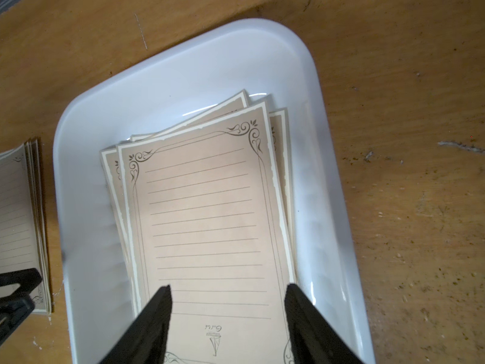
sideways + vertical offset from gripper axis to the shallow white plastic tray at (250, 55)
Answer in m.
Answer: Right by 0.020 m; up by 0.098 m.
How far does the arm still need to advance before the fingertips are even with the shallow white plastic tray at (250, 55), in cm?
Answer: Around 11.8 cm.
